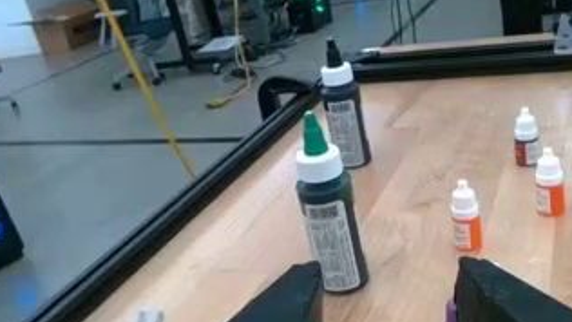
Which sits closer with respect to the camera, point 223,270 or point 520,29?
point 223,270

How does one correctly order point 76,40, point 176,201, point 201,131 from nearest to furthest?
point 176,201 < point 201,131 < point 76,40

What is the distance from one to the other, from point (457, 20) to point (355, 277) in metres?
3.17

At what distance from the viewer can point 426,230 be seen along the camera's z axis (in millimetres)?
430

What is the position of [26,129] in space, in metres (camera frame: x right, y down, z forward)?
(-1.752, -0.213, 4.103)

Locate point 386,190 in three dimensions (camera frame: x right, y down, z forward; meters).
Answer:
(0.087, 0.026, 0.501)

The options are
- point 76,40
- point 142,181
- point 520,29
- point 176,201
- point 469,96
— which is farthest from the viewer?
point 76,40

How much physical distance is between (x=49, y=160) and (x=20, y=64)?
8.526ft

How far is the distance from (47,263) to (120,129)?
150.1 cm

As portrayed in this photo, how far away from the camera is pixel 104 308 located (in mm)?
426

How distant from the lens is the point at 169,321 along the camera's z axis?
0.40m

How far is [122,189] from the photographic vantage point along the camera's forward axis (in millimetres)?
2804

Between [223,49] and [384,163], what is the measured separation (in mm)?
3722

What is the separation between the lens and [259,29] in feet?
13.72

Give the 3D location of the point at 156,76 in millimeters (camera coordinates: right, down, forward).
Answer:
(-971, -636, 4534)

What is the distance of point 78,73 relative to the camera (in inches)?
208.16

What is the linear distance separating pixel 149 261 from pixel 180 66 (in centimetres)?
422.8

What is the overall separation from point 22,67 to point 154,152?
9.941 feet

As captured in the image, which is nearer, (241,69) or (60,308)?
(60,308)

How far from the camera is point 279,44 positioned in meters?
4.29

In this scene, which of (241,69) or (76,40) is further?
(76,40)

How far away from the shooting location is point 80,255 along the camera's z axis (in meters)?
2.29

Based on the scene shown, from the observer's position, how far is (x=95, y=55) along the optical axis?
18.137 feet
